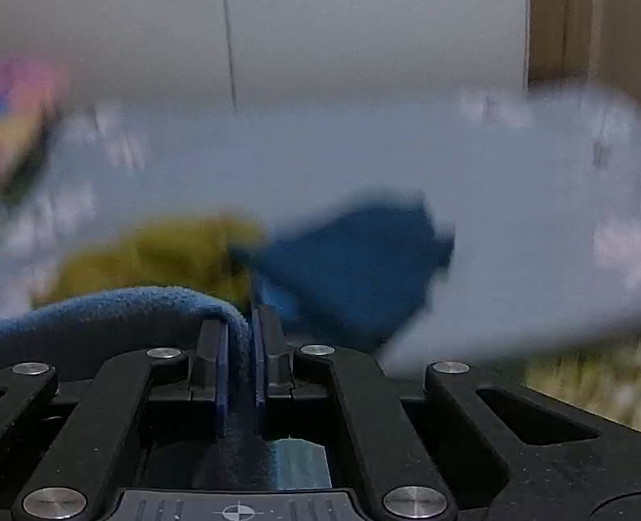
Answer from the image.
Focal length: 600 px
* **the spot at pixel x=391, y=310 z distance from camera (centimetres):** 82
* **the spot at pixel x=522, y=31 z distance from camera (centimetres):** 194
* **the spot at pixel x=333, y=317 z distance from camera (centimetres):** 75
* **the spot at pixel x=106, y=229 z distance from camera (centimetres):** 108
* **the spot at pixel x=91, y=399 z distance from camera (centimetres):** 8
